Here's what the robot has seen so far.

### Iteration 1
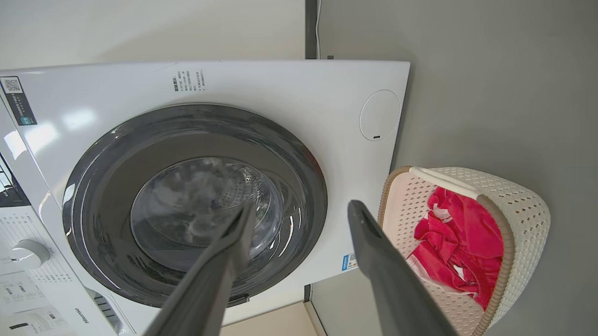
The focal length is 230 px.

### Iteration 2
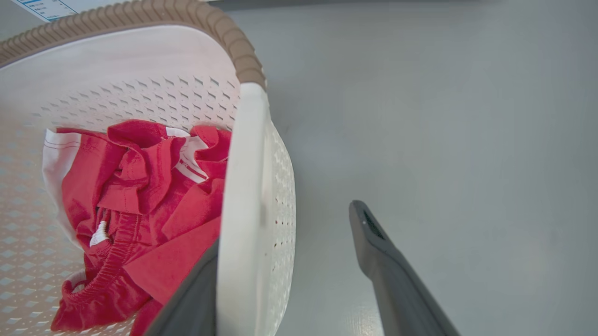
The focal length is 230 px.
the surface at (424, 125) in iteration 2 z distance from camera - 18.9 cm.
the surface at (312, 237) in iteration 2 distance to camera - 19.2 cm.
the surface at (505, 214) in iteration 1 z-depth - 24.2 cm.
